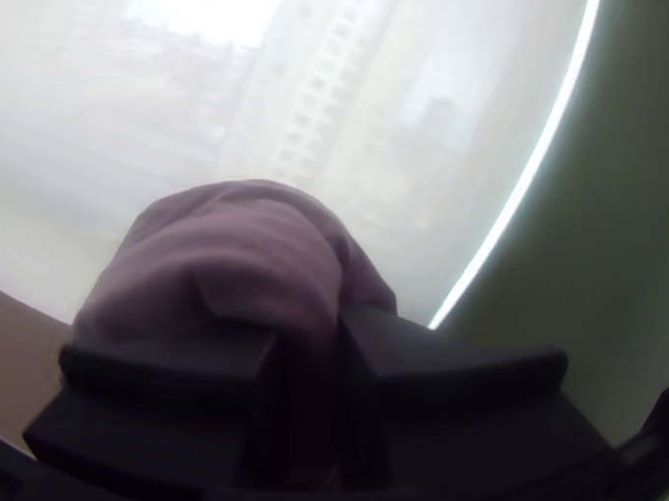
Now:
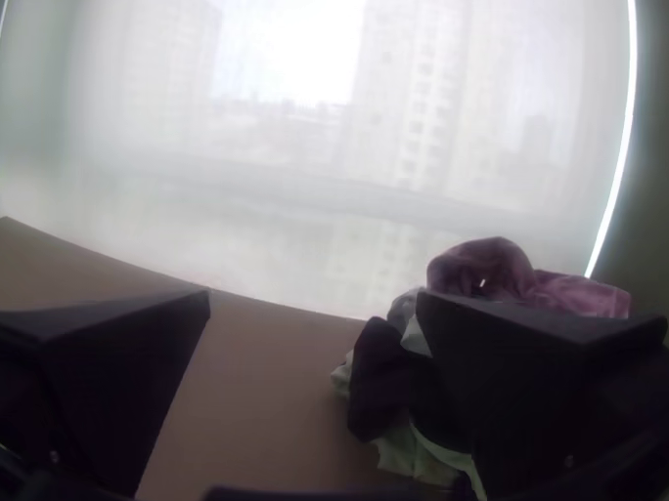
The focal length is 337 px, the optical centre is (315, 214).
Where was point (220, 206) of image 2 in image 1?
[33, 202]
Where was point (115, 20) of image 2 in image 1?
out of view
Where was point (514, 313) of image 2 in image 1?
on the gripper
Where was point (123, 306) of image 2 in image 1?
on the gripper
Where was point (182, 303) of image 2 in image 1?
on the gripper
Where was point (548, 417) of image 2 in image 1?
on the gripper
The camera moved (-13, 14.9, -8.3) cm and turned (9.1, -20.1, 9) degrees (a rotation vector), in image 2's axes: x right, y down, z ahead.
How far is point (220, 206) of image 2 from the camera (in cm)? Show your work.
Match in image 1: (33, 202)
Lens distortion: too large to triangulate
Estimated depth ≈ 69.7 cm
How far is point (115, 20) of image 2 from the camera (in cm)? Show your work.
Match in image 1: out of view, so can't triangulate
Estimated depth ≈ 60.8 cm
